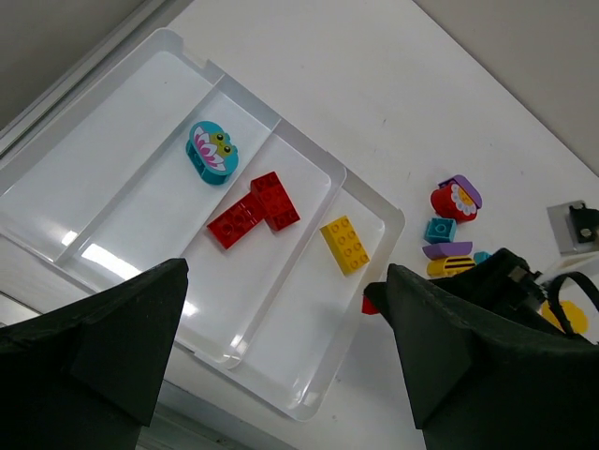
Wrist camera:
If your gaze crosses the photo side to side and lands on the yellow brick at 344,244 earlier than the teal brick at 212,150, which edge is it heading toward, left or right?
Left
If a tracker's offset is estimated x minus true x (rightward positive), and it put the estimate on the yellow brick at 344,244 when the truth was the teal brick at 212,150, is the offset positive or negative?
Positive
